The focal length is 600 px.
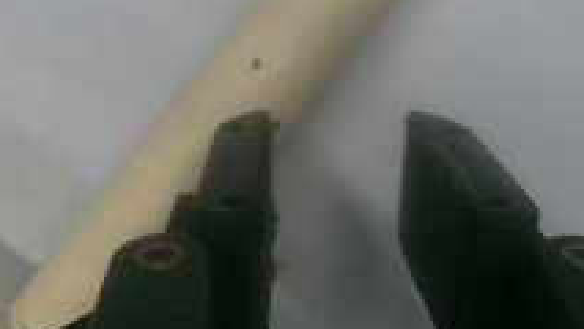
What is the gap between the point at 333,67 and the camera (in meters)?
0.121

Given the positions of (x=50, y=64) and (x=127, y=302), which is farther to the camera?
(x=50, y=64)

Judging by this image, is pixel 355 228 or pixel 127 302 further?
pixel 355 228

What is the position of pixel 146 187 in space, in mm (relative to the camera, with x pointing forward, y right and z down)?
(92, -22, 4)

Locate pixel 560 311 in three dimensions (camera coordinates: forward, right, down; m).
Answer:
(0.064, 0.029, 0.016)

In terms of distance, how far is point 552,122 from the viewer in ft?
0.431

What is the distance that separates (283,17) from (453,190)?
5.3 centimetres

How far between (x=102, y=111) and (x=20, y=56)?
2.3 centimetres

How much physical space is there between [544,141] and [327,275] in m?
0.056

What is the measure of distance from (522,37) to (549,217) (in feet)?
0.141

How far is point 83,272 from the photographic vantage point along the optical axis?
0.086 m

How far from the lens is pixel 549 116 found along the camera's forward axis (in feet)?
0.433

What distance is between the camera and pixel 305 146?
0.415 feet

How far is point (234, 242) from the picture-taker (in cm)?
7.5

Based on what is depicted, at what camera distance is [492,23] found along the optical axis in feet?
0.454

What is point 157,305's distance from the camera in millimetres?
64

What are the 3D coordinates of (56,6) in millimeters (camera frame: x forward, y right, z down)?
(134, -54, -36)

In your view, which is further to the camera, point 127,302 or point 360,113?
point 360,113

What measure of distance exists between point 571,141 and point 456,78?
2.8 centimetres

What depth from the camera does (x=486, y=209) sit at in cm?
7.2

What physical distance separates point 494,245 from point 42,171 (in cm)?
9.1
